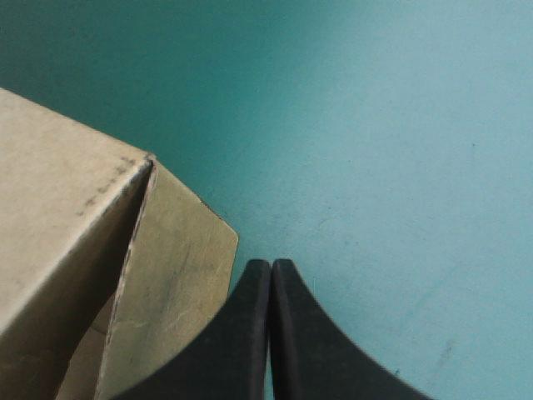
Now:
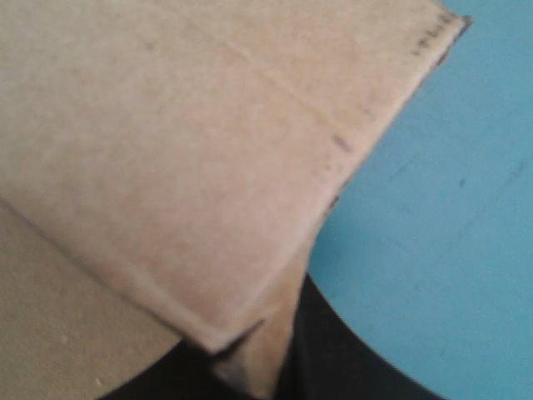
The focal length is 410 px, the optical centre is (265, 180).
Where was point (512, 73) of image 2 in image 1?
[415, 255]
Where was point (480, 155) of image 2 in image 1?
[406, 339]
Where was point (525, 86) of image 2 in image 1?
[429, 265]
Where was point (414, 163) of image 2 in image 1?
hidden
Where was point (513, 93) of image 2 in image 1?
[421, 273]
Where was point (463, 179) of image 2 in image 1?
[396, 367]
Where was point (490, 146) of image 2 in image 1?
[413, 328]
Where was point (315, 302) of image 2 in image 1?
on the gripper
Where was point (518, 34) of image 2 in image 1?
[411, 219]
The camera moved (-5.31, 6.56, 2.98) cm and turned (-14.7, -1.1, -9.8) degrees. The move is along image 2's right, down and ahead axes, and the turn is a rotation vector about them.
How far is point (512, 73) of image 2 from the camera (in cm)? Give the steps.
In image 1: (415, 255)
Lens distortion: small
Corrected for the turn = (415, 255) rotated by (14.7, 1.1, 9.8) degrees = (415, 174)
Parallax in y = 174 - 73 = 101 px
Pixels from centre = 174 - 180 = -6 px
Depth = (focal length * move down - pixels from centre * move ahead) / parallax = (410 * 6.56 - (-6) * 2.98) / 101 = (2689.6 - (-17.88)) / 101 = 2707.48 / 101 = 26.8 cm
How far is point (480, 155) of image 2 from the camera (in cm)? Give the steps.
In image 1: (406, 339)
Lens distortion: small
Corrected for the turn = (406, 339) rotated by (14.7, 1.1, 9.8) degrees = (386, 248)
Parallax in x = 386 - 480 = -94 px
Pixels from centre = 386 - 265 = 121 px
Depth = (focal length * move right - pixels from centre * move ahead) / parallax = (410 * (-5.31) - 121 * 2.98) / (-94) = (-2177.1 - 360.58) / (-94) = -2537.68 / (-94) = 27.0 cm
